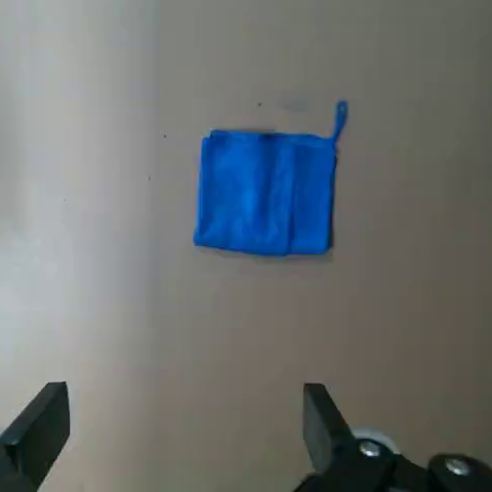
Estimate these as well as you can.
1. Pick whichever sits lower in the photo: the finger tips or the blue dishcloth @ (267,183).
the finger tips
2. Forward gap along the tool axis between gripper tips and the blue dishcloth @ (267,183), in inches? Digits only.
14.0
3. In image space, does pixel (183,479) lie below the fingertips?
yes
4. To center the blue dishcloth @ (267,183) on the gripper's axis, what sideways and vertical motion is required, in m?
right 0.078, up 0.094
